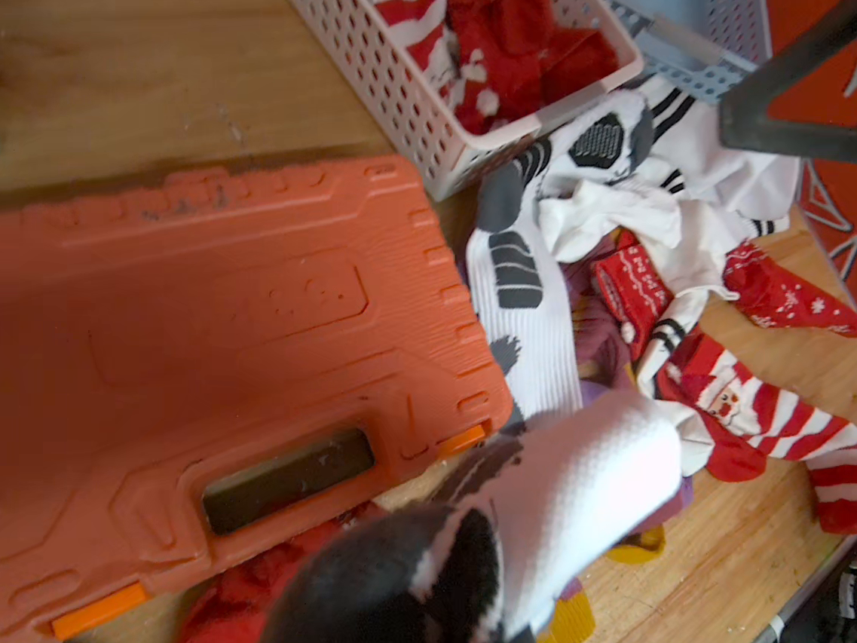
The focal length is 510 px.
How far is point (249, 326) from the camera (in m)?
0.270
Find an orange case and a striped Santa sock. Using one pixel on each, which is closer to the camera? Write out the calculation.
Orange case: at (192, 350), depth ≈ 25.6 cm
Striped Santa sock: at (763, 419), depth ≈ 42.2 cm
Comparison: 25.6 < 42.2
Closer to the camera: orange case
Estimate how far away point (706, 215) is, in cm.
44.2
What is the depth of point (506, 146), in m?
0.358
